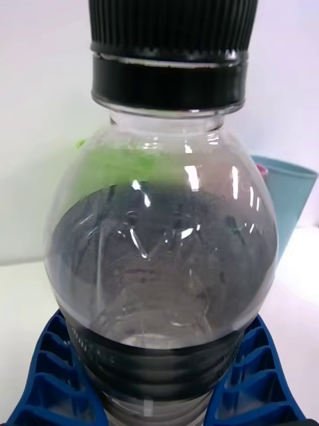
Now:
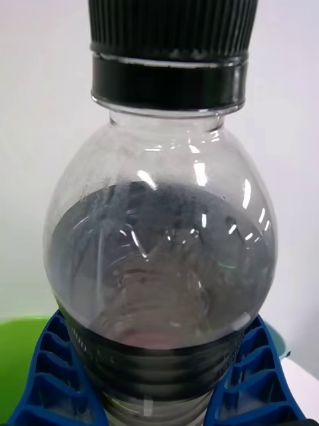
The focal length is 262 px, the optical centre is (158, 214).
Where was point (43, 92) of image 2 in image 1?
out of view
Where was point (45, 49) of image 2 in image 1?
out of view
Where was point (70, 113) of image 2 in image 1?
out of view
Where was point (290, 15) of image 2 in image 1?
out of view
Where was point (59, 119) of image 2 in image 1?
out of view
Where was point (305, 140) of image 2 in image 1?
out of view
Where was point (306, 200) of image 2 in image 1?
out of view
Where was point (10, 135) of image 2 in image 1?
out of view
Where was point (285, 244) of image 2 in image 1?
out of view
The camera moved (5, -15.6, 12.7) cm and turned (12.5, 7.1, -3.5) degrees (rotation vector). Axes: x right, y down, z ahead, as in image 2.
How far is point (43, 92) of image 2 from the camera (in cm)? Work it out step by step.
Match in image 1: out of view, so can't triangulate
Depth by eye ≈ 28.1 cm
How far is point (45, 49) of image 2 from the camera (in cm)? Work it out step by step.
Match in image 1: out of view, so can't triangulate
Depth by eye ≈ 27.4 cm
